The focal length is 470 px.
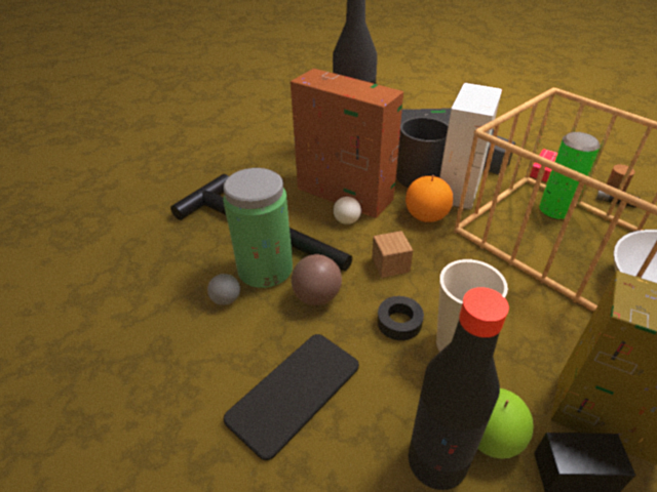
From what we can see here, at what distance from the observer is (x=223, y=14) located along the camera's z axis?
1.591m

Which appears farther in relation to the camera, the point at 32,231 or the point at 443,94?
the point at 443,94

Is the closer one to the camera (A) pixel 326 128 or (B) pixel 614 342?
(B) pixel 614 342

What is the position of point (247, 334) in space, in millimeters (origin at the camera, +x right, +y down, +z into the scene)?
(-98, 109, 584)

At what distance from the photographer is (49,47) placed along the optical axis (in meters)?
1.347

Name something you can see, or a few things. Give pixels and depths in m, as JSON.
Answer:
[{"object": "can", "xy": [562, 187], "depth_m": 0.704}, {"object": "ball", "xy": [223, 289], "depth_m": 0.595}, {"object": "block", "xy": [583, 462], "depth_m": 0.410}, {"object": "box", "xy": [652, 365], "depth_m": 0.382}]

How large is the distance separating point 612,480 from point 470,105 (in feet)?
1.654

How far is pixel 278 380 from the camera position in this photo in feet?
1.721

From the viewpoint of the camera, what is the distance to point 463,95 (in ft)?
2.320

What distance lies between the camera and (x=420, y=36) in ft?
4.709

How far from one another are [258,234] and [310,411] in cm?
21.5

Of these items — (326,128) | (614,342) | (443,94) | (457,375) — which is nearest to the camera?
(457,375)

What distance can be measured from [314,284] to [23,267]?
422 millimetres

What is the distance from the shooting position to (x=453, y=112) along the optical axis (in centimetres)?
67.8

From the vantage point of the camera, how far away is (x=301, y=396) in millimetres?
509

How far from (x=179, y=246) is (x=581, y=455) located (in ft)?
1.876

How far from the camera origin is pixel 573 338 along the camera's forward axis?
56.6cm

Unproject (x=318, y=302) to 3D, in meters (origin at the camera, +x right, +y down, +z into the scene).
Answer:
(-0.012, 0.071, 0.590)
